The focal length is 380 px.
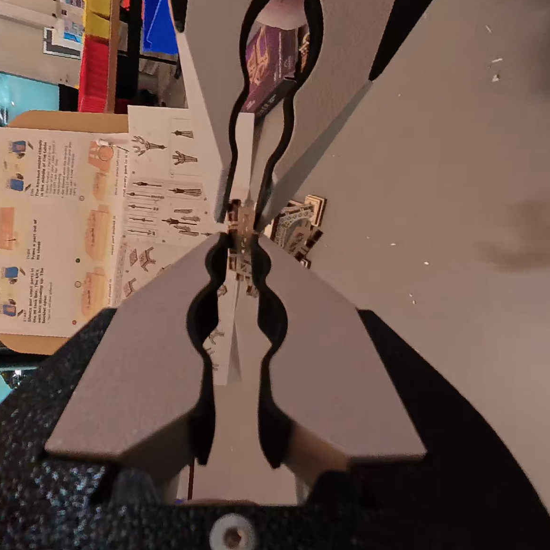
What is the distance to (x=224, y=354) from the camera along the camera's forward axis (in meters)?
0.475

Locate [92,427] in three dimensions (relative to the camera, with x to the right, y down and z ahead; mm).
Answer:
(-33, 27, 65)

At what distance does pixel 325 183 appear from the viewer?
0.347 meters

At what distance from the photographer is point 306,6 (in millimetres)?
130

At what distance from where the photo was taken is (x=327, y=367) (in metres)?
0.082

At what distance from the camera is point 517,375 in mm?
205

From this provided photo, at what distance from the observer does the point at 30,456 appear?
0.194ft

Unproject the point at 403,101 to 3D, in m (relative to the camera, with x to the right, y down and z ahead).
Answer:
(0.087, -0.120, 0.275)

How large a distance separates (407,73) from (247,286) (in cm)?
27.3

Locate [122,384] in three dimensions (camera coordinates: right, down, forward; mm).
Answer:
(-31, 22, 73)

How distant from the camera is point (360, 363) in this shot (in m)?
0.084

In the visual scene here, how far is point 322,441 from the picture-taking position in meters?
0.067

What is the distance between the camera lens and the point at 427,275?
0.830ft

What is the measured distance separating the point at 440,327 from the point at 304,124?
16.7cm

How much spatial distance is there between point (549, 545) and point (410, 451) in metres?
0.020

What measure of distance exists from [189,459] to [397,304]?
0.223 m
